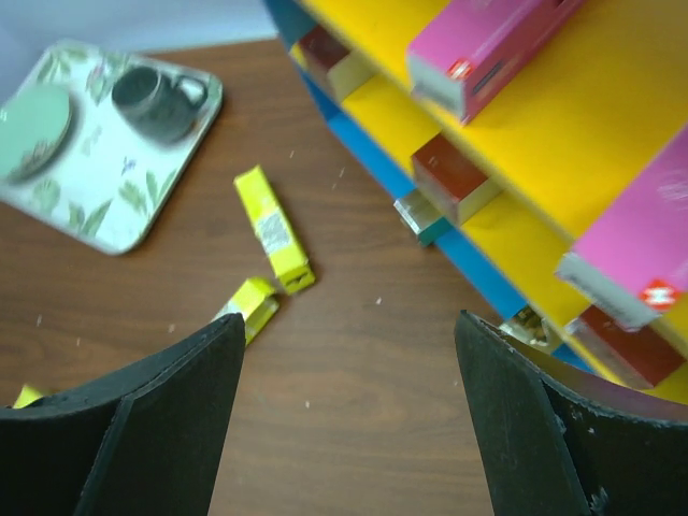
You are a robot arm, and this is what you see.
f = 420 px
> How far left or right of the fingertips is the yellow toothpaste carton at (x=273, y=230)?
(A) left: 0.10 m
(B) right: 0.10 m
A
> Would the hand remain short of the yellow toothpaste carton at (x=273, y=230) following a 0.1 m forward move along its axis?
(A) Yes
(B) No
A
